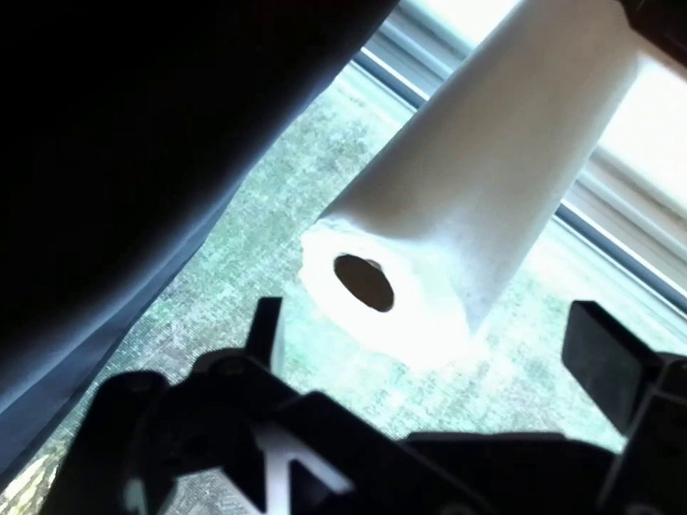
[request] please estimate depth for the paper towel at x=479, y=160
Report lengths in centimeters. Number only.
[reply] 28.4
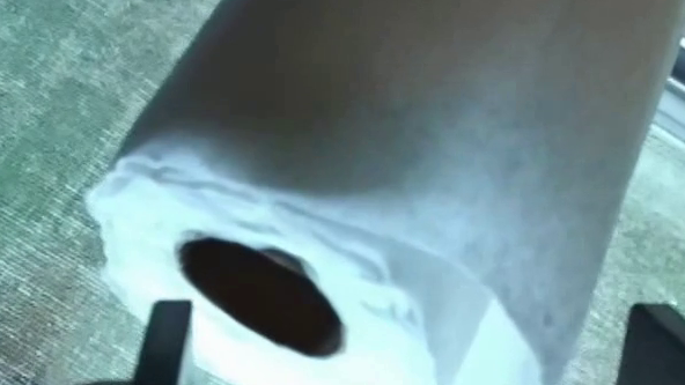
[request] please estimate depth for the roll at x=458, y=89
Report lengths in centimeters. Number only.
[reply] 15.4
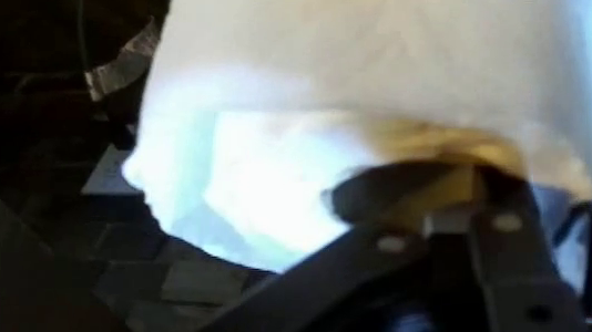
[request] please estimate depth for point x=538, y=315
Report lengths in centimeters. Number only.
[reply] 9.6
